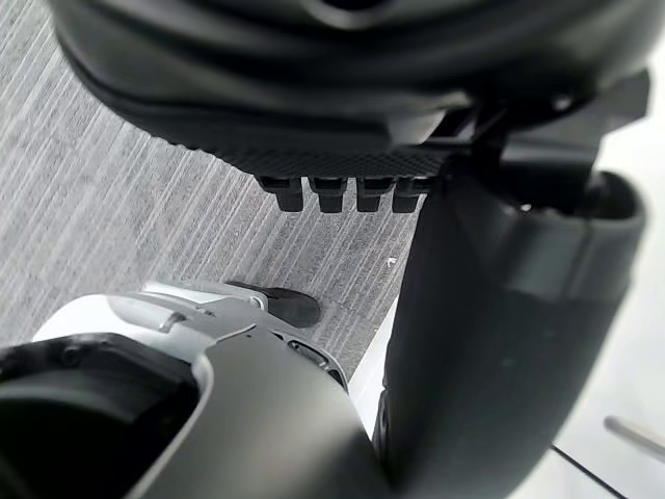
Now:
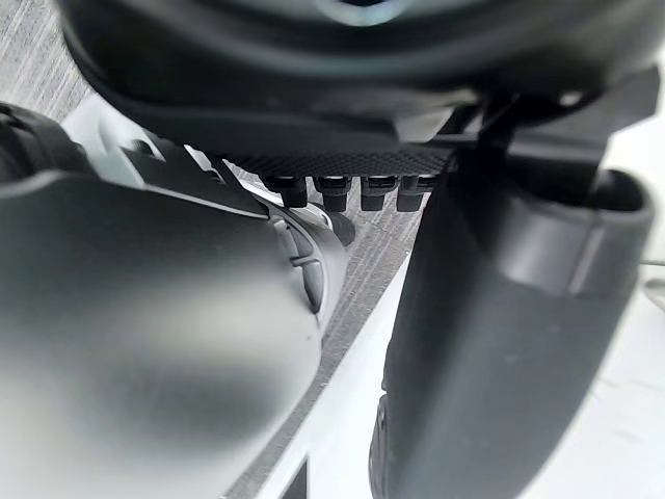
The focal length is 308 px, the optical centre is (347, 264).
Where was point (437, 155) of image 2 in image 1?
on the gripper
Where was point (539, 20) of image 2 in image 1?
on the gripper
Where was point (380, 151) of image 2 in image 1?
on the gripper
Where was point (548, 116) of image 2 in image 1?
on the gripper
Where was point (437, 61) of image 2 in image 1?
on the gripper
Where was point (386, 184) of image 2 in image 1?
on the gripper
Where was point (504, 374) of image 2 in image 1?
moved
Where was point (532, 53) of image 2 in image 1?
on the gripper
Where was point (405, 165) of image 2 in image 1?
on the gripper
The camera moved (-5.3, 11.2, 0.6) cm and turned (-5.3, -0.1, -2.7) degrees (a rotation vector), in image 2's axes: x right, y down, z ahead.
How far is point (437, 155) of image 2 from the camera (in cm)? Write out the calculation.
In image 1: it moves with the camera, so can't triangulate
Depth ≈ 6.7 cm
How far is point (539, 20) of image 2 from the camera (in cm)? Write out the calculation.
In image 1: it moves with the camera, so can't triangulate
Depth ≈ 3.8 cm
